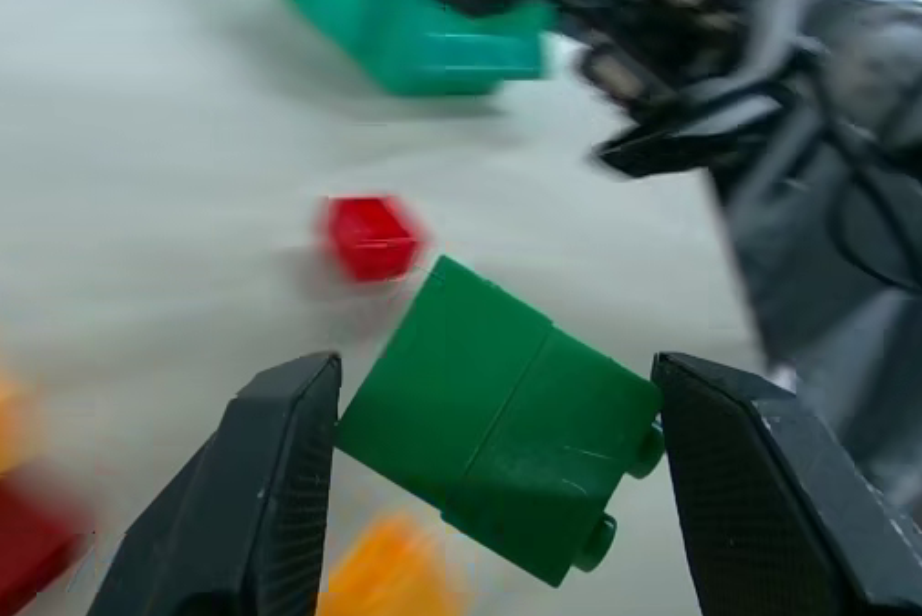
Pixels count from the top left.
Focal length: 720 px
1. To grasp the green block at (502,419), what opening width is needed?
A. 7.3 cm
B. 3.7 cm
B.
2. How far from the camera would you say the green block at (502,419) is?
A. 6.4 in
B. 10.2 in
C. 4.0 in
C.
